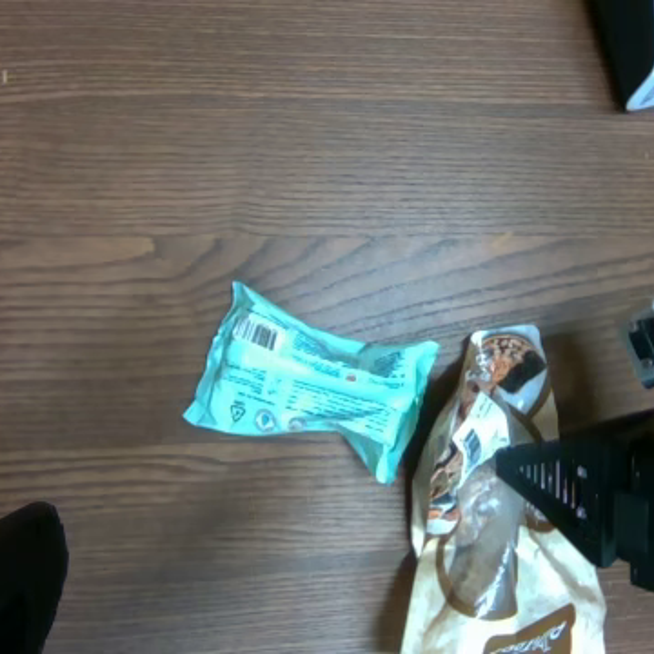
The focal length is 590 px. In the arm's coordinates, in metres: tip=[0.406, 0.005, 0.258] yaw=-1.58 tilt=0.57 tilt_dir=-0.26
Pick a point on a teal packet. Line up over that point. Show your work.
Teal packet: at (295, 380)
Where the gripper would land: (297, 430)
Error right in the image ~ -0.002 m
Error up in the image ~ 0.028 m
Image right, in the arm's axes = (cos(yaw), sin(yaw)) = (cos(-1.58), sin(-1.58)) = (-0.009, -1.000)
Image up, in the arm's axes = (-sin(yaw), cos(yaw)) = (1.000, -0.009)
Move = error right * image right + error up * image up = -0.002 * (-0.009, -1.000) + 0.028 * (1.000, -0.009) = (0.028, 0.002) m
Goal = tip + move = (0.406, 0.005) + (0.028, 0.002) = (0.434, 0.007) m
Distance to move = sqrt(0.028**2 + 0.002**2) = 0.028 m
Lined up already (within 0.02 m)? 0.028 >= 0.02, so no
